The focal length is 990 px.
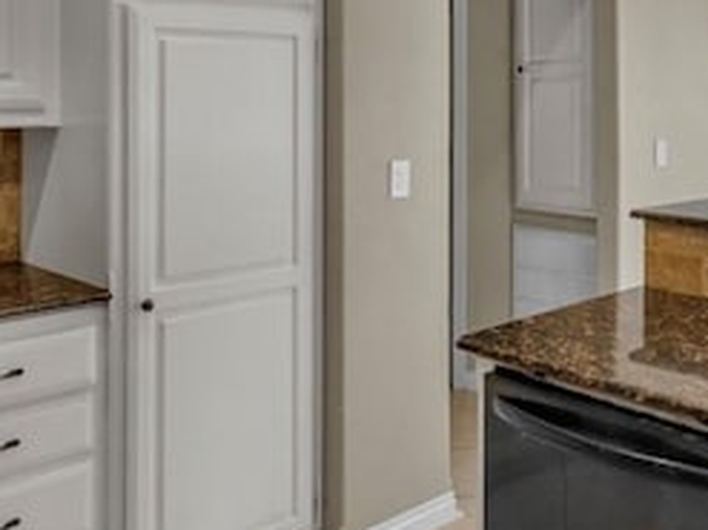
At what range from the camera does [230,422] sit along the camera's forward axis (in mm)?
2852

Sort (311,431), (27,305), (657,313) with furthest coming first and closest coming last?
(311,431) > (27,305) > (657,313)

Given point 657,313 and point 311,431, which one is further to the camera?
point 311,431

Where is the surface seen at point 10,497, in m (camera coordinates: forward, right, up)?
(2.54, -0.76, -0.53)

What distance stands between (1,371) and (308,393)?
0.84m

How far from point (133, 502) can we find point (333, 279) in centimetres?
79

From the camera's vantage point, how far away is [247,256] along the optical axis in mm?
2844

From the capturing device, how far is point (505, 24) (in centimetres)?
442

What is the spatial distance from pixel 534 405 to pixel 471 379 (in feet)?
10.1

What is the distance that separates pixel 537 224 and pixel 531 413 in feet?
8.83

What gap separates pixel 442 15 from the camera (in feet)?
10.3

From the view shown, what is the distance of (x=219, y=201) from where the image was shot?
2.77 m

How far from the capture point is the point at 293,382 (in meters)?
2.97

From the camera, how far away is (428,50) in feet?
10.2

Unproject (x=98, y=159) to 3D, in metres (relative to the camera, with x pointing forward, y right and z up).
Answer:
(2.64, -0.61, 0.27)

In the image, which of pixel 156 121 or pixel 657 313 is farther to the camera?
pixel 156 121

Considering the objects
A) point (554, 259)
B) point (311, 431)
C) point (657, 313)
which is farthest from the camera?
point (554, 259)

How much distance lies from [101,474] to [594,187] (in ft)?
7.14

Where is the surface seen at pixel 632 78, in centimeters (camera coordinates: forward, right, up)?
(377, 109, 74)

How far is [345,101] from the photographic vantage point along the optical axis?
2922mm

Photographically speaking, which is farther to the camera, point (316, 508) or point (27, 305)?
point (316, 508)

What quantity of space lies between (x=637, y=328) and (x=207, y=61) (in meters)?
1.37

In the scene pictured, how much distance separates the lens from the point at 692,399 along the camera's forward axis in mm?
1509
